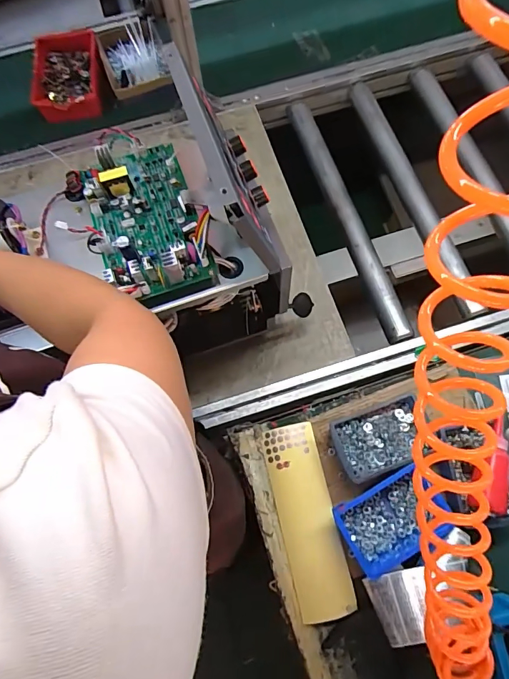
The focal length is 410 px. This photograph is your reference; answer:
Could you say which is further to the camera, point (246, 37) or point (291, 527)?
point (246, 37)

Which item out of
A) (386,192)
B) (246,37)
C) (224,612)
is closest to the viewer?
(246,37)

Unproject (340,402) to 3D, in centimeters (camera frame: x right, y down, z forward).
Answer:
(14.3, 10.5, 67.5)

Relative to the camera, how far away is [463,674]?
44.8 centimetres

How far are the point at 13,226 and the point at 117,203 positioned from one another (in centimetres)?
12.5

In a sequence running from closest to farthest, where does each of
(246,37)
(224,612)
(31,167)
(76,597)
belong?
(76,597), (31,167), (246,37), (224,612)

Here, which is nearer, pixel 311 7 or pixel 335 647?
pixel 335 647

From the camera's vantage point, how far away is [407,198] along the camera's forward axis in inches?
34.17

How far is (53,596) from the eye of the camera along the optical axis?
109 millimetres

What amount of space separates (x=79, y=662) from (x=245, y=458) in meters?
0.562

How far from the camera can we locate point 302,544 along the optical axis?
1.988ft

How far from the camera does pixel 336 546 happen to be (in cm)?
60.0

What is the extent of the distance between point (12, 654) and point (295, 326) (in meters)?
0.659

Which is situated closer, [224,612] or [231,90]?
[231,90]

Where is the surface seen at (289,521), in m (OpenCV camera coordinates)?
(0.054, 0.276, 0.619)

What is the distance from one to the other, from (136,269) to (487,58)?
3.372 ft

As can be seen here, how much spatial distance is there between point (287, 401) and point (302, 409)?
0.117 feet

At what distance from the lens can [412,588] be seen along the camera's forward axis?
0.521 m

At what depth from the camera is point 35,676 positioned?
0.325 feet

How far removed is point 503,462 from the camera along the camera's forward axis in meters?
0.566

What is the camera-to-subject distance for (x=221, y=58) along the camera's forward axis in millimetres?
954

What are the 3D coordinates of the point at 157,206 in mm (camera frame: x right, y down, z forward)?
(-122, -168, 513)

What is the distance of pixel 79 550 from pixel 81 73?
3.642ft
